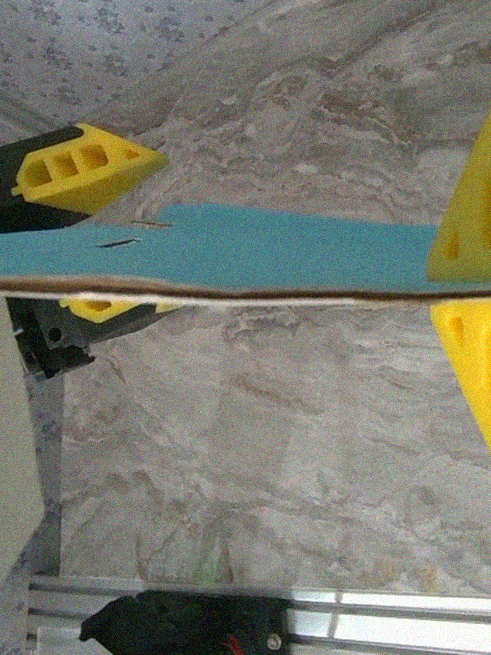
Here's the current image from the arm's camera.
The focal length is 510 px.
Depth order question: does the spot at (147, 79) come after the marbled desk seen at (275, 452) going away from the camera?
Yep.
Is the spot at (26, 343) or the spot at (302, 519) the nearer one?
The spot at (26, 343).
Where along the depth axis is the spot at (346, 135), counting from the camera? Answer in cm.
56.6 cm.
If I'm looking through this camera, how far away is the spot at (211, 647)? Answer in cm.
51.9 cm.
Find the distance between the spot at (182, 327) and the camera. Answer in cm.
65.9 cm.
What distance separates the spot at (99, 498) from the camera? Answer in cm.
69.1 cm.
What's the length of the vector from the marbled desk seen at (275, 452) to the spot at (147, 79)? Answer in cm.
61.7 cm.
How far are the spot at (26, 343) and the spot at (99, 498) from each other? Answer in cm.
52.0 cm.
